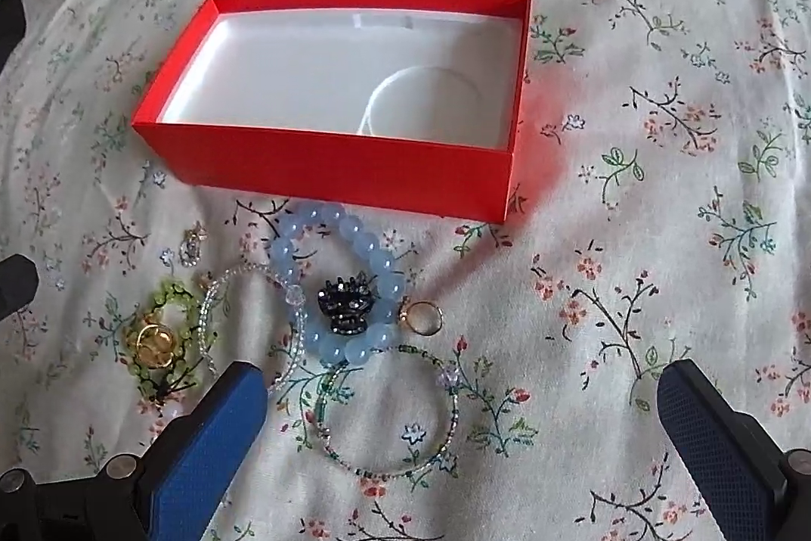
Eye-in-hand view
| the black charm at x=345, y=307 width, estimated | 3 centimetres |
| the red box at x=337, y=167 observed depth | 19 centimetres |
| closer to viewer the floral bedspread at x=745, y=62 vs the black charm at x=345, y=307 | the black charm |
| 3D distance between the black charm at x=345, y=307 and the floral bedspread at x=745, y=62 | 27 centimetres |
